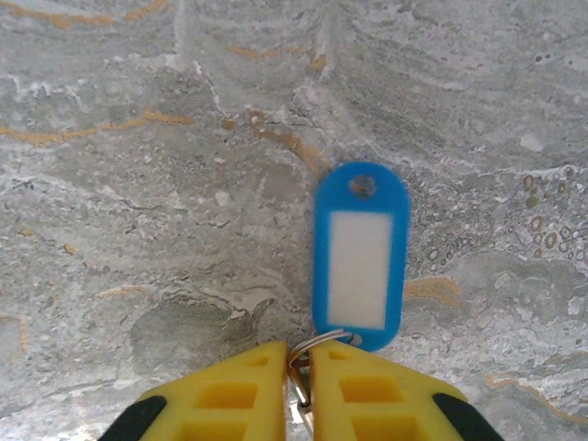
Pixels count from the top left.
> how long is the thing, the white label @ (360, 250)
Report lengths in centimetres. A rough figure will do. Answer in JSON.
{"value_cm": 3}
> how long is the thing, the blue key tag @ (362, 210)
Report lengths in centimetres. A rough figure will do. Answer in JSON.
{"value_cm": 5}
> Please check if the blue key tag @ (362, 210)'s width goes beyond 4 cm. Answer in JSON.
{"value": false}
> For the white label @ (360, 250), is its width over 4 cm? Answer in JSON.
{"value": false}
